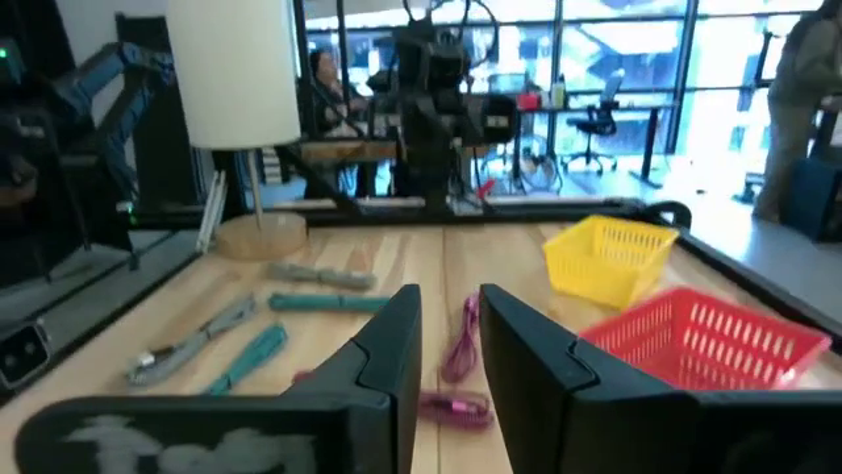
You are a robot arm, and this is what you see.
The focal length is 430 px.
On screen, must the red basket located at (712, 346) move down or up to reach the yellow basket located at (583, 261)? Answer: Up
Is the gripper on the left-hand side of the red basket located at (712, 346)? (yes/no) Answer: Yes
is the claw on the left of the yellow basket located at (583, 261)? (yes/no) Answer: Yes
